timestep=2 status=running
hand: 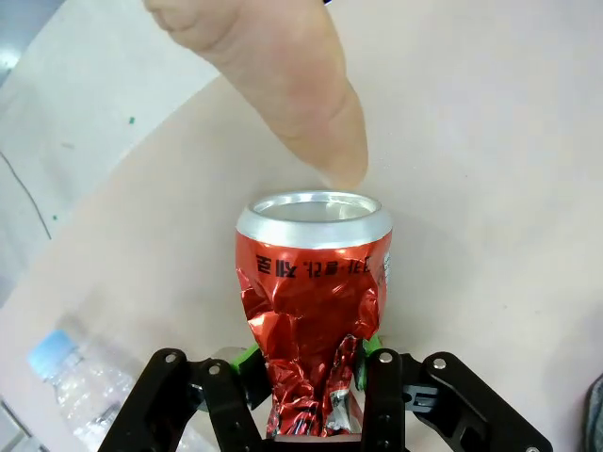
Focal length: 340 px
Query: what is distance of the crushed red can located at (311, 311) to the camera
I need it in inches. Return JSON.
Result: {"result_in": 4.2}
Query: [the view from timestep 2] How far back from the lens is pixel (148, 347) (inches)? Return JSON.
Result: {"result_in": 6.7}
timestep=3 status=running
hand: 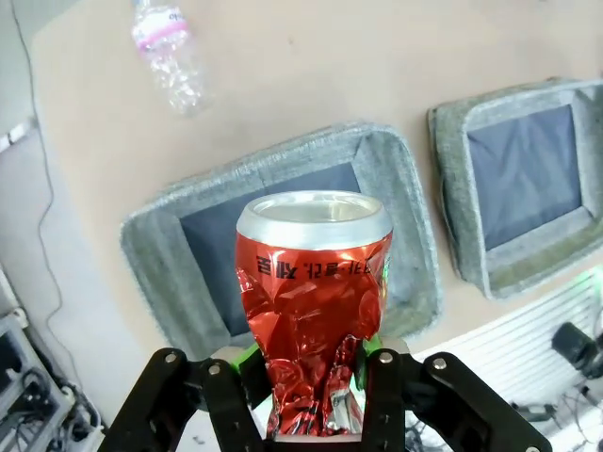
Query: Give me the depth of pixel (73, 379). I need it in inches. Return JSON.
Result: {"result_in": 59.1}
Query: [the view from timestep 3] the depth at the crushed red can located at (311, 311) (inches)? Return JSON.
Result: {"result_in": 4.1}
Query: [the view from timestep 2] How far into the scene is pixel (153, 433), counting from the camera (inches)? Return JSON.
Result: {"result_in": 3.1}
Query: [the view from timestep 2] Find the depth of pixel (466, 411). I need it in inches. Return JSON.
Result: {"result_in": 3.3}
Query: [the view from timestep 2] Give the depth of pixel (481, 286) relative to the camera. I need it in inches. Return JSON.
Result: {"result_in": 5.9}
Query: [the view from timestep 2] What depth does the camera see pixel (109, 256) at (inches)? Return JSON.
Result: {"result_in": 6.3}
